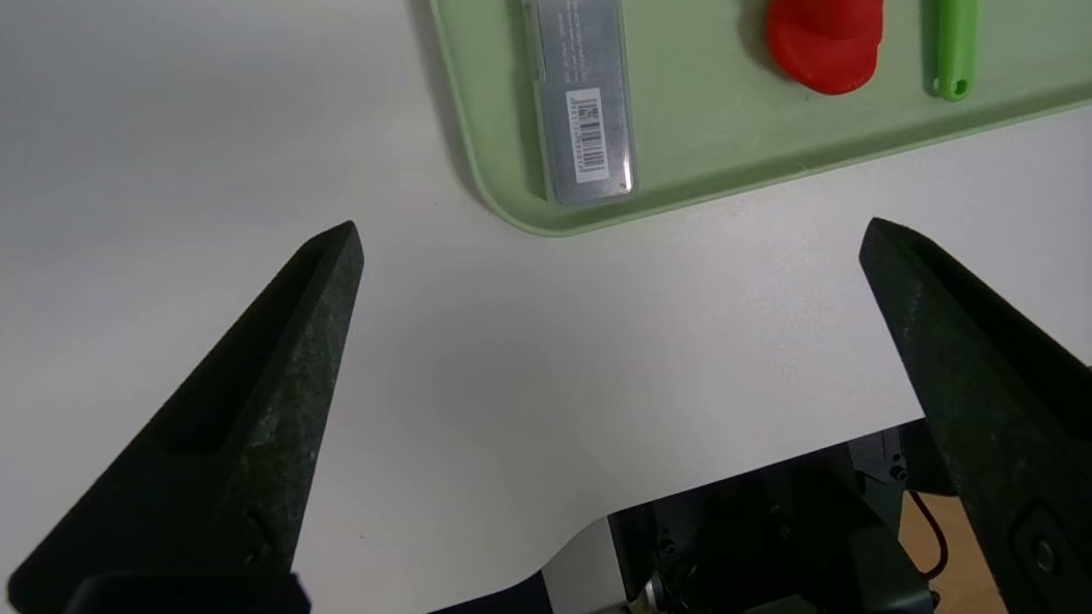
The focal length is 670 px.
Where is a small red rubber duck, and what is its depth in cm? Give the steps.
Pixel: (824, 6)
Edges: (767, 9), (881, 30)
Size in pixels = sqrt((881 - 767)^2 + (30 - 9)^2) = 116 px
Real size: about 4.2 cm
Distance = focal length * real size / size in pixels = 670 * 4.2 / 116 = 24.3 cm
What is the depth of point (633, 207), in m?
0.277
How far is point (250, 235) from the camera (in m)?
0.256
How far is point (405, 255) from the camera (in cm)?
26.8
